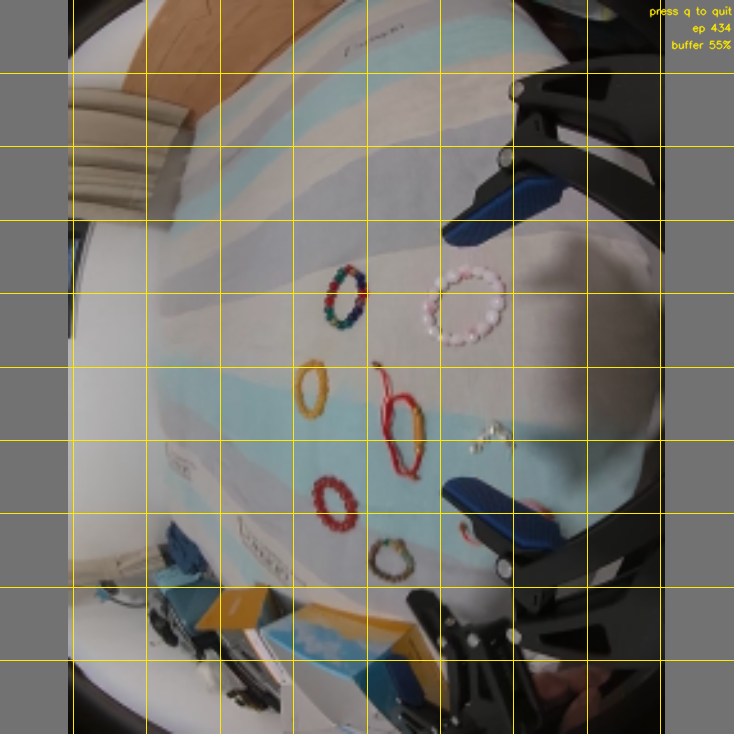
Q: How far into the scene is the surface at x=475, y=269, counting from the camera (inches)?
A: 8.4
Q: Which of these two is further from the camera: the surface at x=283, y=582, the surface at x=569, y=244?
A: surface at x=283, y=582
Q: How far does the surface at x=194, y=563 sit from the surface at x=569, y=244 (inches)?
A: 56.7
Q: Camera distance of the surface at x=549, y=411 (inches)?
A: 7.0
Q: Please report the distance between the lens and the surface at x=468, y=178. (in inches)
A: 8.4
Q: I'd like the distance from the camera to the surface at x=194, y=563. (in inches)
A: 31.1
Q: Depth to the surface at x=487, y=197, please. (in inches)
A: 2.9
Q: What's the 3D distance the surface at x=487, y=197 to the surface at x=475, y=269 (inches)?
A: 5.9
